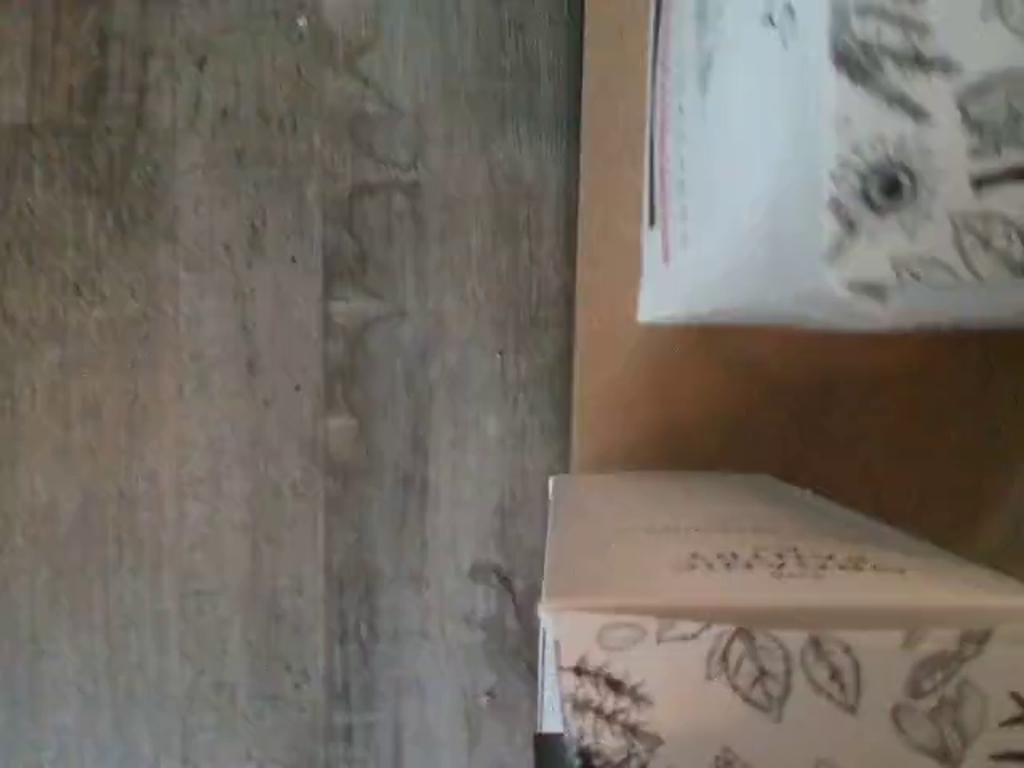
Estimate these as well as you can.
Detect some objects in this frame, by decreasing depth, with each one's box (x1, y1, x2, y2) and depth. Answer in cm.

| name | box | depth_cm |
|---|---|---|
| brown cardboard box | [573, 0, 1024, 574] | 31.1 |
| white leaf-print box | [640, 0, 1024, 330] | 12.5 |

